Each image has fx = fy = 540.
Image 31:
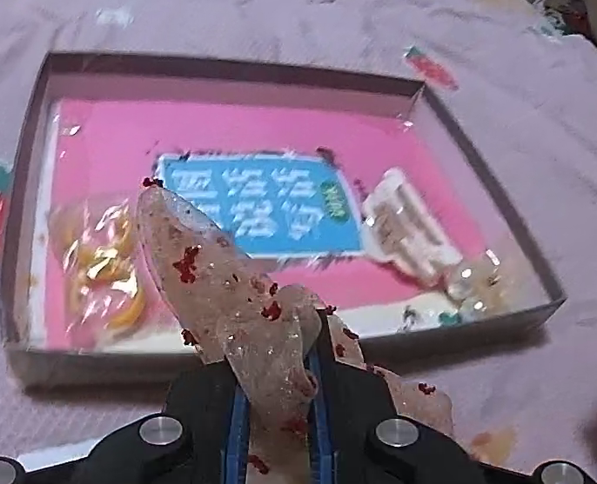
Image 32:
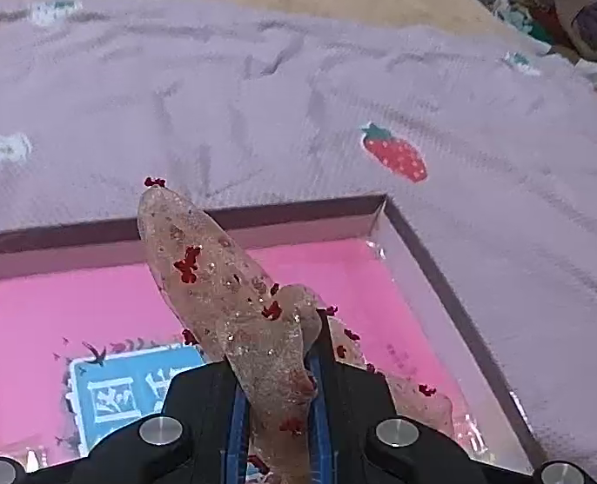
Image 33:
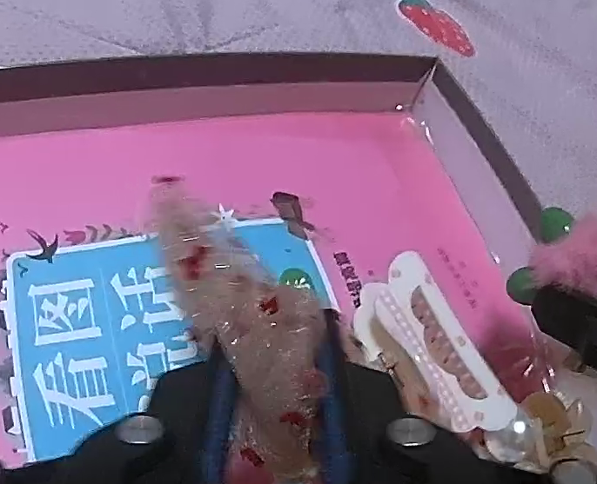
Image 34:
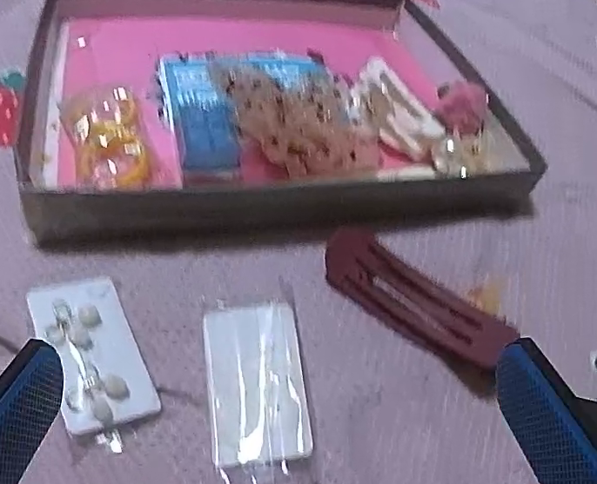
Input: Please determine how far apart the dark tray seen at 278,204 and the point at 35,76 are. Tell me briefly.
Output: Estimated: 16.3 centimeters.
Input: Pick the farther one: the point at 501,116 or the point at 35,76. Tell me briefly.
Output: The point at 501,116 is further away.
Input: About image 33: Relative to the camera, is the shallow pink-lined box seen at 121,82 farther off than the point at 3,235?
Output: Yes
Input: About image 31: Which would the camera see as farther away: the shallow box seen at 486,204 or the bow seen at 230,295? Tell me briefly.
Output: I'd go with the shallow box.
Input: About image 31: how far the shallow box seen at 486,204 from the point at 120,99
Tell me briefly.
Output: ~27.3 centimeters
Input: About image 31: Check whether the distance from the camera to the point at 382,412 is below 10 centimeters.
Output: Yes
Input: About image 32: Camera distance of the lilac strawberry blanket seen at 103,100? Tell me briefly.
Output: That's 40.6 centimeters.
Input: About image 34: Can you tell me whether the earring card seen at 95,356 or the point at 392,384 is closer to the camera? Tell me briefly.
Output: The earring card seen at 95,356.
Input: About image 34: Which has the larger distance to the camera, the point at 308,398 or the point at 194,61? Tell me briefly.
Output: The point at 194,61.
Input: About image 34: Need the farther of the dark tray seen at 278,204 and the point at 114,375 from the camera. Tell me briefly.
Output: The dark tray seen at 278,204 is deeper.
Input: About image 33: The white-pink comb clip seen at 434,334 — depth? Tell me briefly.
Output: Roughly 18.8 centimeters.
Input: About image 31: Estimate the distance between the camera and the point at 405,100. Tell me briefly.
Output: Somewhere near 43.8 centimeters.
